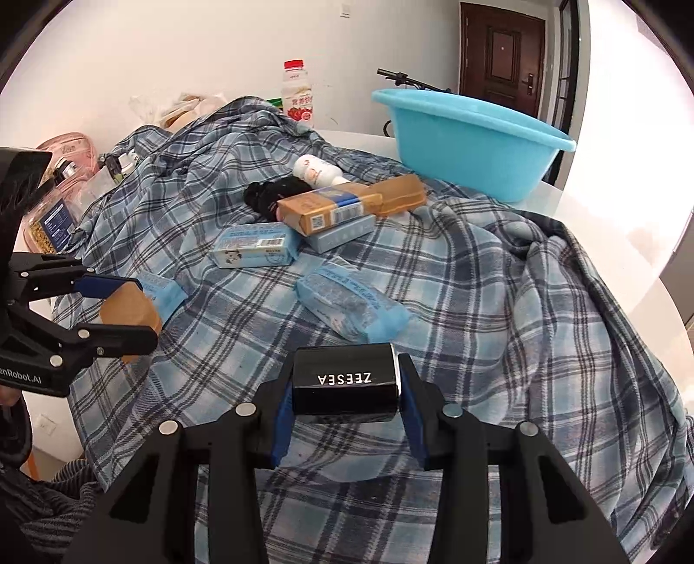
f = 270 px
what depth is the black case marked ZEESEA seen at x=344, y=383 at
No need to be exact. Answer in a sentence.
The scene depth at the black case marked ZEESEA seen at x=344, y=383 is 93 mm.
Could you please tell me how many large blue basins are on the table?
One blue basin
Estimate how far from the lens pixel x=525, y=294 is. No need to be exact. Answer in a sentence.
Pixel x=525, y=294 lies at roughly 158 mm from the camera.
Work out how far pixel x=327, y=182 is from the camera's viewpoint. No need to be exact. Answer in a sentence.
The range from the camera to pixel x=327, y=182 is 294 mm.
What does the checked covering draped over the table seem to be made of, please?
It seems to be made of woven fabric.
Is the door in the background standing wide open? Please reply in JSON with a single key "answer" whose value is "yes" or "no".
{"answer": "no"}
